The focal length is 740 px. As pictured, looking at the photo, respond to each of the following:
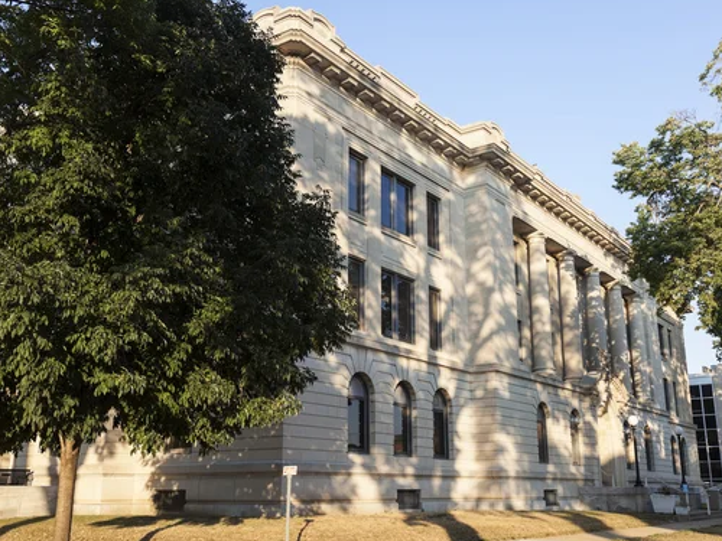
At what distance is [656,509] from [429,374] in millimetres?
14374

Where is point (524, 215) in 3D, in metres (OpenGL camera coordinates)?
(8.61, 2.88, -38.77)

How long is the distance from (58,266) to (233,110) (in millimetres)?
5356

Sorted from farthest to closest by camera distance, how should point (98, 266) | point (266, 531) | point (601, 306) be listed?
point (601, 306) → point (266, 531) → point (98, 266)

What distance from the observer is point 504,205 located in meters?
36.5

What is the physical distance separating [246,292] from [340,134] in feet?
51.4

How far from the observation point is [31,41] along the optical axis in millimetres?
12740

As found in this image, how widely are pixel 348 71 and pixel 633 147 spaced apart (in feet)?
44.3

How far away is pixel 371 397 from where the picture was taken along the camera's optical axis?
27.4 metres

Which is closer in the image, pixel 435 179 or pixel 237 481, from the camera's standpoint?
pixel 237 481

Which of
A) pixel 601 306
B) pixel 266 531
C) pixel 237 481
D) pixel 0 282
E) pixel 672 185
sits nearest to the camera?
pixel 0 282

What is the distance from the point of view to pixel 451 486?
3055 cm

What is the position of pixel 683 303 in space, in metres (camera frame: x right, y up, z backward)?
(13.38, -1.38, -30.46)

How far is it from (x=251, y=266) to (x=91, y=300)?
137 inches

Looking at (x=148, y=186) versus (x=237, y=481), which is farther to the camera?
(x=237, y=481)

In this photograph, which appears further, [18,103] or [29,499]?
[29,499]

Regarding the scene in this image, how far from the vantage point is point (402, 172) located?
1254 inches

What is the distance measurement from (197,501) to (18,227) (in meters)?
13.8

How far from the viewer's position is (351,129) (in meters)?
28.9

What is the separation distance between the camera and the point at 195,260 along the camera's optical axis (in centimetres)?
1328

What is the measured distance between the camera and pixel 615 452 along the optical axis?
44.3 metres

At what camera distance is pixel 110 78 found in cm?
1400

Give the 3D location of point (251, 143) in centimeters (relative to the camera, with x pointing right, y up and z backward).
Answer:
(-225, 263, -1543)
